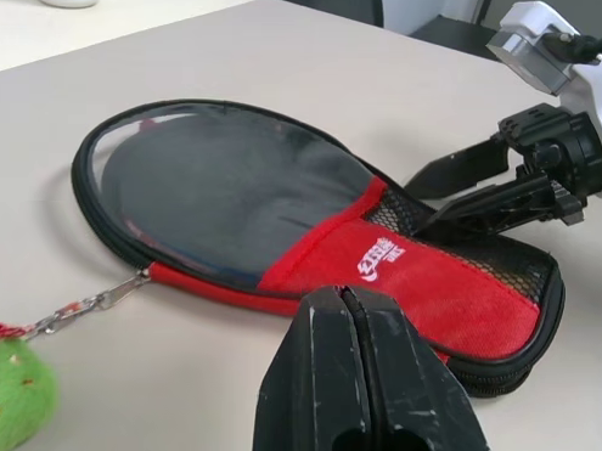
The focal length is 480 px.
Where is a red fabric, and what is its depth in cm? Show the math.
Position in the image: (460, 306)
Opposite edges: (311, 232), (530, 300)
Span in the image = √((530 − 311)² + (300 − 232)²) = 229 px
Actual span ≈ 11.5 cm
Distance = focal length × actual span ÷ span in the image = 480 × 11.5 ÷ 229 = 24.1 cm
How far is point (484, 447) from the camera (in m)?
0.061
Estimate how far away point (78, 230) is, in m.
0.248
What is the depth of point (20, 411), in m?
0.170
